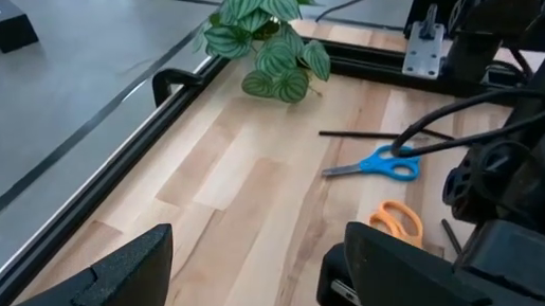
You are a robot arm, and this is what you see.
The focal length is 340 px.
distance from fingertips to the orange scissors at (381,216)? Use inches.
11.6 inches.
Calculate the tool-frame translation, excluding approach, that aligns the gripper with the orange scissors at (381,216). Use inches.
Right: 5.9 inches / down: 4.2 inches.
